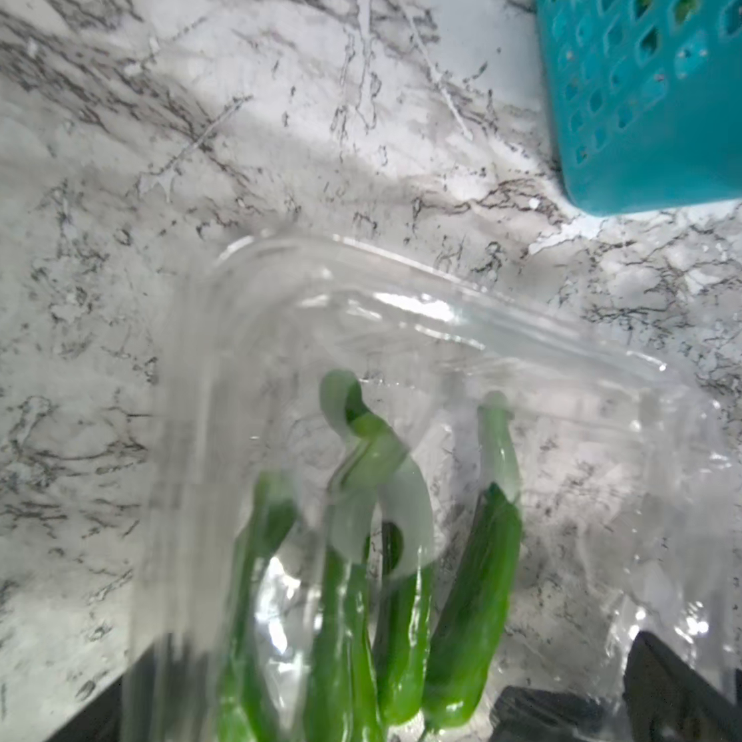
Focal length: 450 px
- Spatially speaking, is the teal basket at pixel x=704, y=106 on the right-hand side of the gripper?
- Yes
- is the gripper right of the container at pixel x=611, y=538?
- No
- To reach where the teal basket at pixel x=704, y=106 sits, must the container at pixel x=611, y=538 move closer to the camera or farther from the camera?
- Closer
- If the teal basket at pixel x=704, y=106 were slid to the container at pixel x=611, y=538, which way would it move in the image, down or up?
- Down
